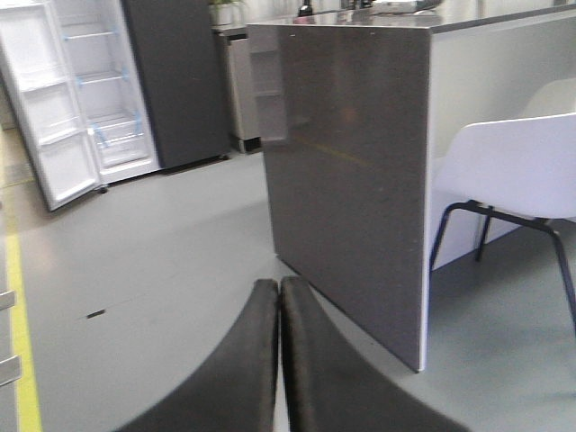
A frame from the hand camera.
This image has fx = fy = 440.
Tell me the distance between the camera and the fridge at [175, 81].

2.69 meters

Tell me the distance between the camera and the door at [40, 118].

2.25 meters

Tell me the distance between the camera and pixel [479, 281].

1.58 meters

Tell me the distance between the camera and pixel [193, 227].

2.15 meters

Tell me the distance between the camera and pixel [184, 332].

1.49 meters

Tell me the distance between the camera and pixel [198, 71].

2.75 meters

